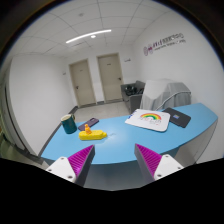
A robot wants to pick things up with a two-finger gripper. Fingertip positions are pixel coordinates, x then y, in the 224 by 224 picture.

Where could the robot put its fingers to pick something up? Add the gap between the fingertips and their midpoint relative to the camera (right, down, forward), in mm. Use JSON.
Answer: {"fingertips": [[84, 130], [91, 129]], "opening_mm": 45, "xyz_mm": [-138, 104, 478]}

